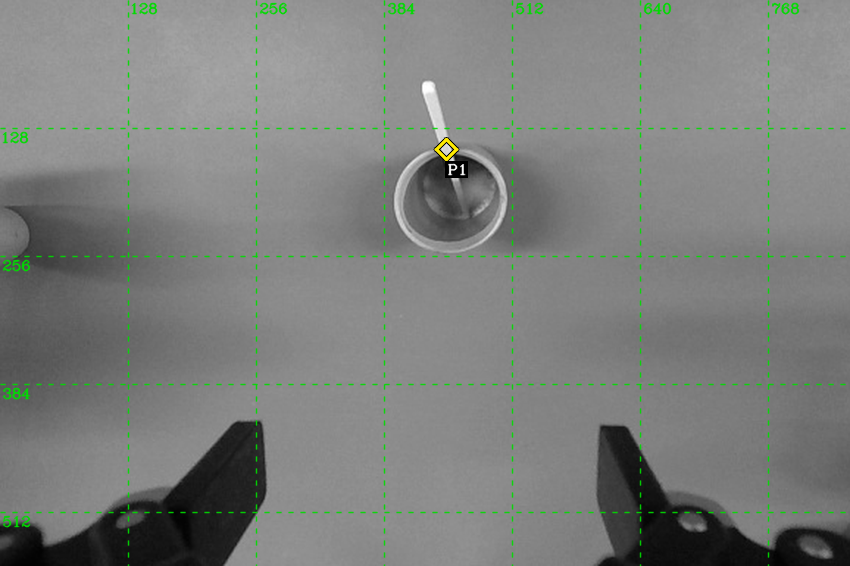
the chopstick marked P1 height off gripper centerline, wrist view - 89 millimetres up
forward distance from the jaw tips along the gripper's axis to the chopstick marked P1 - 244 millimetres
